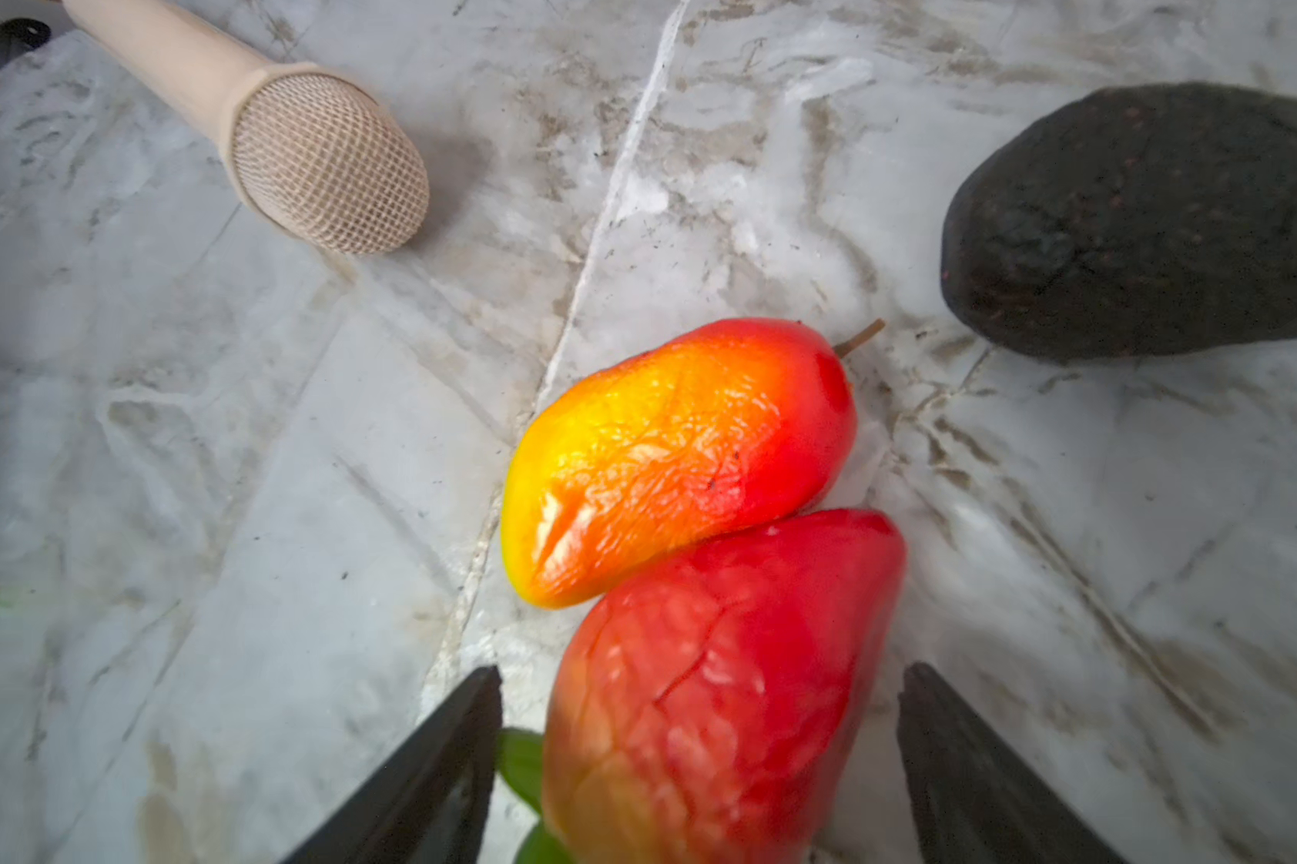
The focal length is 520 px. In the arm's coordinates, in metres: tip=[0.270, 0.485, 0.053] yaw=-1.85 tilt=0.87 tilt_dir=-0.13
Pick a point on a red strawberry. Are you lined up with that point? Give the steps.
Red strawberry: at (735, 620)
Spot straight below the gripper: (696, 691)
Error right in the picture: about 0.009 m
Error up in the picture: about 0.011 m
Picture right, in the arm's axes = (cos(yaw), sin(yaw)) = (cos(-1.85), sin(-1.85)) = (-0.276, -0.961)
Picture up, in the arm's axes = (-sin(yaw), cos(yaw)) = (0.961, -0.276)
Move = error right * picture right + error up * picture up = 0.009 * (-0.276, -0.961) + 0.011 * (0.961, -0.276) = (0.008, -0.012) m
Goal = tip + move = (0.270, 0.485) + (0.008, -0.012) = (0.278, 0.473) m
Length of the move = sqrt(0.008^2 + (-0.012)^2) = 0.014 m
Lined up (within 0.02 m)? 0.014 < 0.02, so yes
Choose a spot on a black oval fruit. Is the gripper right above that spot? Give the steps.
Black oval fruit: at (1199, 219)
Spot straight below the gripper: (696, 691)
Error right in the picture: about 0.094 m
Error up in the picture: about 0.072 m
Picture right, in the arm's axes = (cos(yaw), sin(yaw)) = (cos(-1.85), sin(-1.85)) = (-0.276, -0.961)
Picture up, in the arm's axes = (-sin(yaw), cos(yaw)) = (0.961, -0.276)
Move = error right * picture right + error up * picture up = 0.094 * (-0.276, -0.961) + 0.072 * (0.961, -0.276) = (0.043, -0.110) m
Goal = tip + move = (0.270, 0.485) + (0.043, -0.110) = (0.313, 0.375) m
Length of the move = sqrt(0.043^2 + (-0.110)^2) = 0.118 m
Lined up (within 0.02 m)? 0.118 >= 0.02, so no
